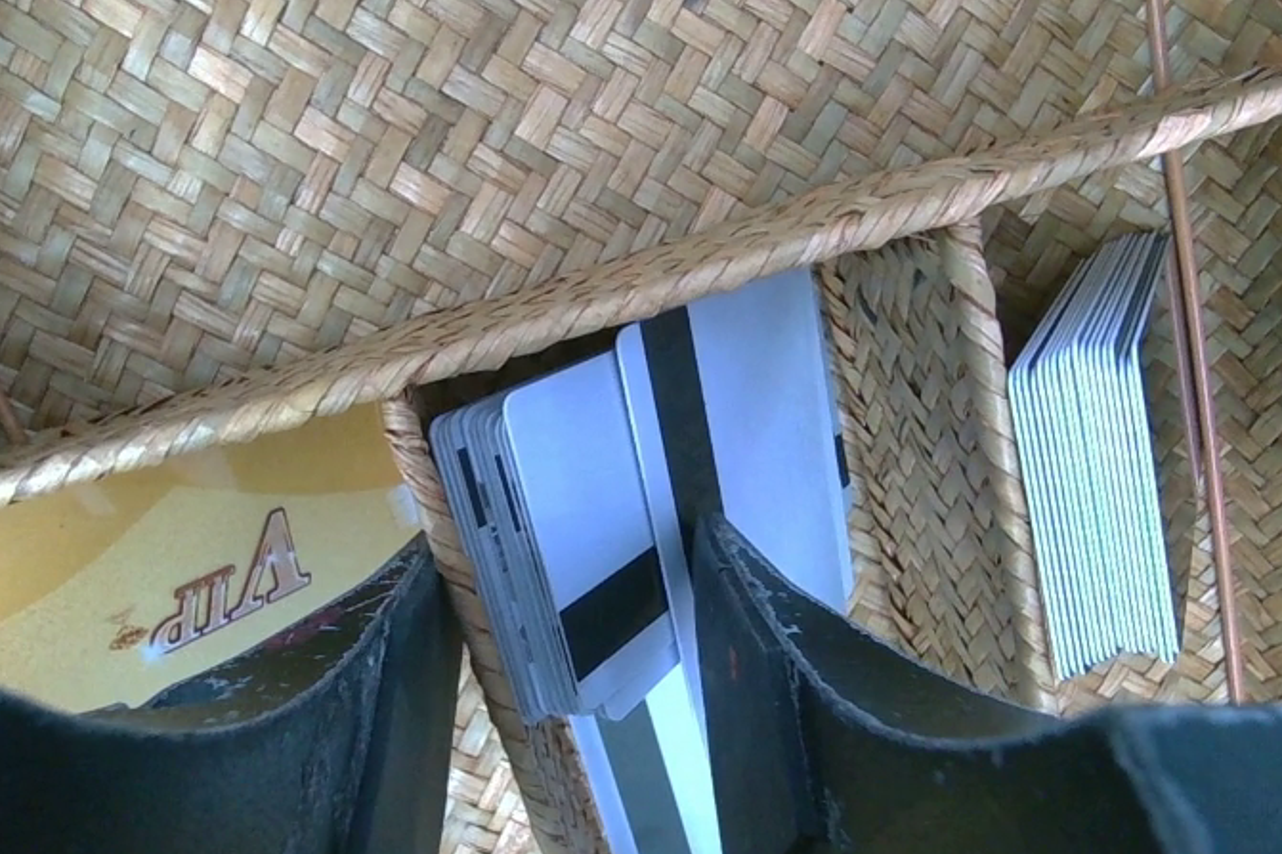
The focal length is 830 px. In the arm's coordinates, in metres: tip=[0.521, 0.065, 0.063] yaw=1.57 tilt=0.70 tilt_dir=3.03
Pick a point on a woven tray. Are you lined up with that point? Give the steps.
Woven tray: at (560, 119)
Spot straight below the gripper: (582, 536)
Error right in the picture ≈ -0.002 m
Error up in the picture ≈ 0.076 m
Picture right, in the arm's axes = (cos(yaw), sin(yaw)) = (cos(1.57), sin(1.57)) = (0.001, 1.000)
Picture up, in the arm's axes = (-sin(yaw), cos(yaw)) = (-1.000, 0.001)
Move = error right * picture right + error up * picture up = -0.002 * (0.001, 1.000) + 0.076 * (-1.000, 0.001) = (-0.076, -0.002) m
New position = tip + move = (0.521, 0.065) + (-0.076, -0.002) = (0.445, 0.063) m
Distance to move = sqrt((-0.076)^2 + (-0.002)^2) = 0.076 m
Lined up (within 0.02 m)? 0.076 >= 0.02, so no
